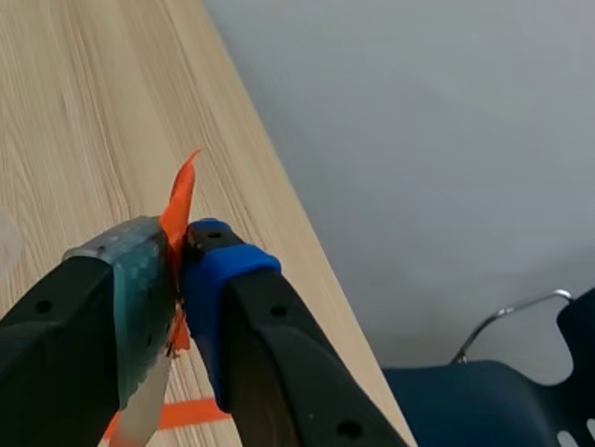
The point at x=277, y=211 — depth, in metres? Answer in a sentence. In this image, the depth of the point at x=277, y=211 is roughly 0.680 m.
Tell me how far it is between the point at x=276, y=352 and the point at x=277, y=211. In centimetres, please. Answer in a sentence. The distance separating the point at x=276, y=352 and the point at x=277, y=211 is roughly 60.2 cm.
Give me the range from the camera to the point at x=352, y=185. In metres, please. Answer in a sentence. The estimated depth of the point at x=352, y=185 from the camera is 1.137 m.
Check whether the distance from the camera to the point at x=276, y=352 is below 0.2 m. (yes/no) yes
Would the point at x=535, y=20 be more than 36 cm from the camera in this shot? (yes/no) yes
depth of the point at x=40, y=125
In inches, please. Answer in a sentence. Along the camera's viewing axis, the point at x=40, y=125 is 22.6 in out.
